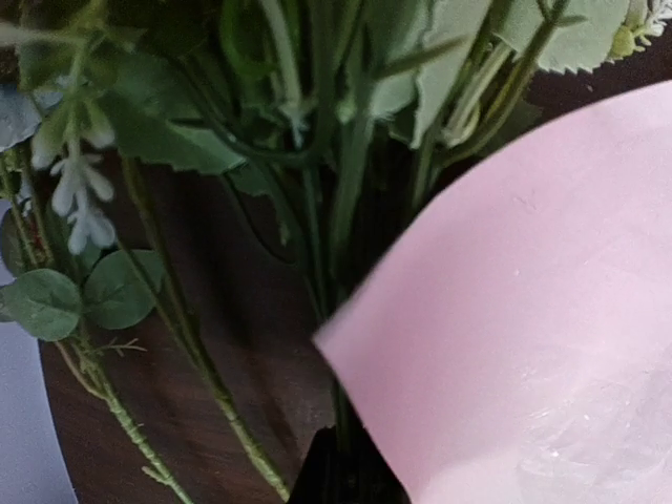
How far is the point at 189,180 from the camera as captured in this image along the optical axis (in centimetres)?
13.1

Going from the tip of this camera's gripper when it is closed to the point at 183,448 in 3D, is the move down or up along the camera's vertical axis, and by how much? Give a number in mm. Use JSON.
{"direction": "down", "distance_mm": 39}

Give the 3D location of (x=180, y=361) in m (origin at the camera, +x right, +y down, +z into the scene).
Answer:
(-0.072, 0.044, 0.140)

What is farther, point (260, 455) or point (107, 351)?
point (107, 351)

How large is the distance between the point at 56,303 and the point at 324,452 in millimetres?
129

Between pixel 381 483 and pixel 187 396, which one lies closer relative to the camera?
pixel 381 483

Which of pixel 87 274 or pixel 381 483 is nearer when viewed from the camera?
pixel 381 483

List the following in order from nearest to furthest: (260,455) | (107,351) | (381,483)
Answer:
(381,483), (260,455), (107,351)

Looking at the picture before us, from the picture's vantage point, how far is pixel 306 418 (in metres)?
0.14

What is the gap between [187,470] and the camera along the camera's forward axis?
147 mm

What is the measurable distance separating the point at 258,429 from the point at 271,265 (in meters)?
0.07

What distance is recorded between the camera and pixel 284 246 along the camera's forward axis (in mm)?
131

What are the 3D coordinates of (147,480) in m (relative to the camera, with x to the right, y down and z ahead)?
(-0.111, 0.122, 0.152)

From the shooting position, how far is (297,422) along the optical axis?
0.14m

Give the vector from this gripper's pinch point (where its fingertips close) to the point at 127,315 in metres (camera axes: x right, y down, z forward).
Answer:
(-0.095, -0.030, 0.040)

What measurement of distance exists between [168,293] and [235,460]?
0.275 feet

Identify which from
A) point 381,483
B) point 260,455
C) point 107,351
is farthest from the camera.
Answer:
point 107,351

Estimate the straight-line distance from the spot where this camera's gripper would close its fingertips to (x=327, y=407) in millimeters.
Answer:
44

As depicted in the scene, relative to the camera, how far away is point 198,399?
0.14 meters

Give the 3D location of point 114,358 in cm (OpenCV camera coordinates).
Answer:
(-11.2, 4.7, 14.4)

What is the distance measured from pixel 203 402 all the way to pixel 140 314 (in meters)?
0.05

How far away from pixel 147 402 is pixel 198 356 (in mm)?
58

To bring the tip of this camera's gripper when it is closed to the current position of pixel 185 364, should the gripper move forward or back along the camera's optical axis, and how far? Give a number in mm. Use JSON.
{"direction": "forward", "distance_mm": 47}

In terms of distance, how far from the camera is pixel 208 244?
0.13 metres

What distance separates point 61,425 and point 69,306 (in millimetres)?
108

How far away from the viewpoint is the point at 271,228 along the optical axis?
0.427ft

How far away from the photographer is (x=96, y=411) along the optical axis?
149mm
